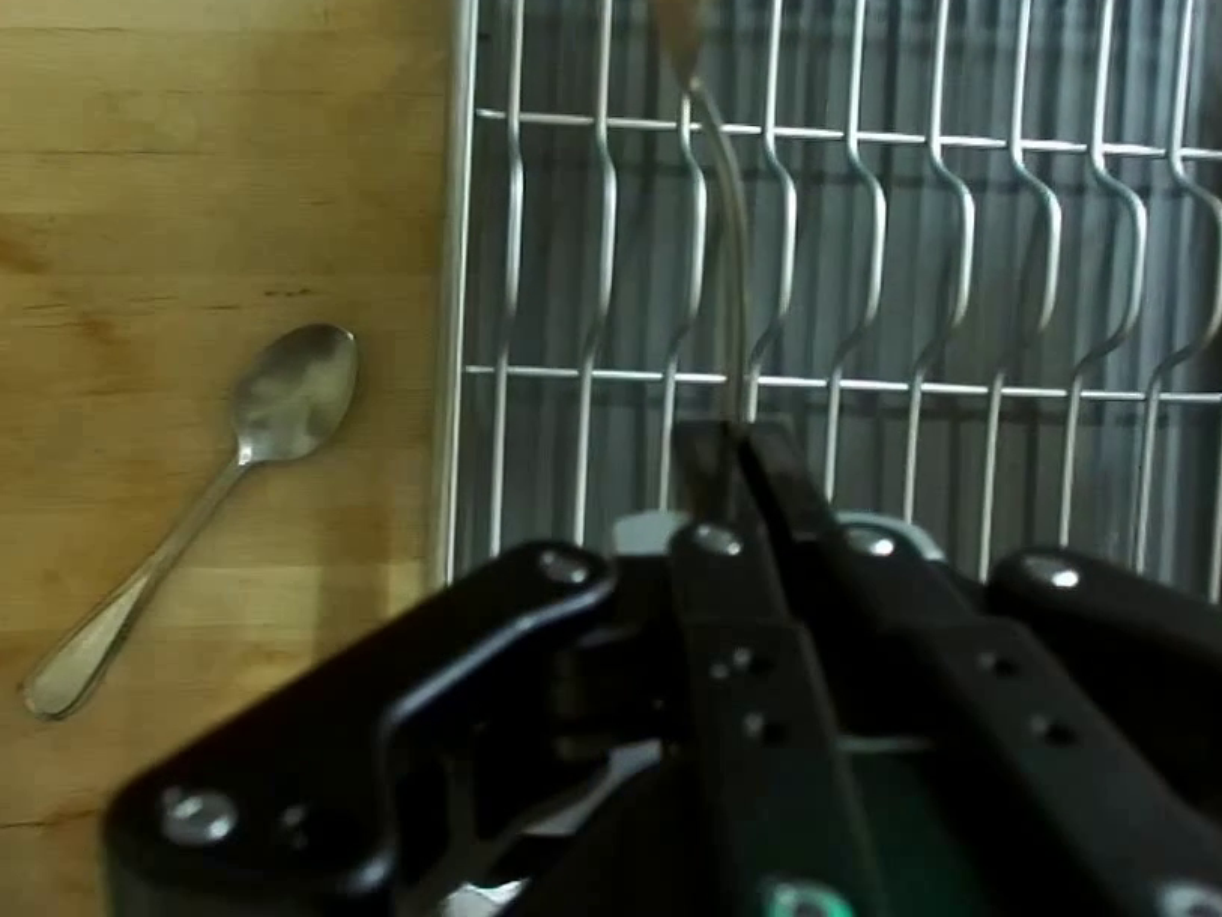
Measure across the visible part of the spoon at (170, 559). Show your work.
Real size ≈ 19.3 cm
Opposite edges: (51, 719), (344, 329)
Apparent size = sqrt((344 - 51)^2 + (719 - 329)^2) = 488 px
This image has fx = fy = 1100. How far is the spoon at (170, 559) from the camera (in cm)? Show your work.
Distance from the camera = focal length * real size / apparent size = 1100 * 19.3 / 488 = 43.5 cm
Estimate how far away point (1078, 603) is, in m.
0.115
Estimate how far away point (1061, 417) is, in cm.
41.8
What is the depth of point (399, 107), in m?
0.432
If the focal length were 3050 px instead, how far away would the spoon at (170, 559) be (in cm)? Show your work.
Distance from the camera = focal length * real size / apparent size = 3050 * 19.3 / 488 = 120.6 cm
